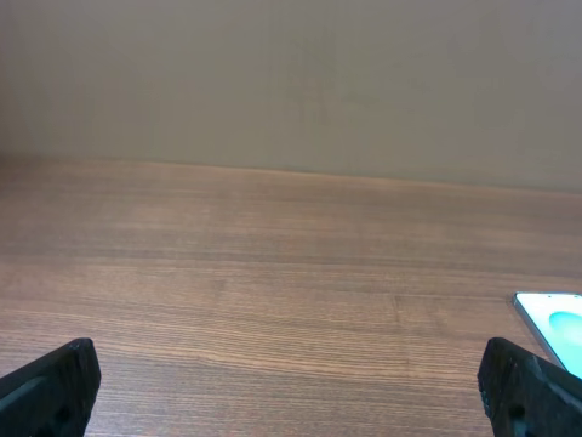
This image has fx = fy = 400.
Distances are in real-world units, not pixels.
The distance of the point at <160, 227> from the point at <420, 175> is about 40 centimetres.
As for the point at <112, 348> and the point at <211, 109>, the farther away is the point at <211, 109>.
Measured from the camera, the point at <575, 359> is 31 centimetres away.
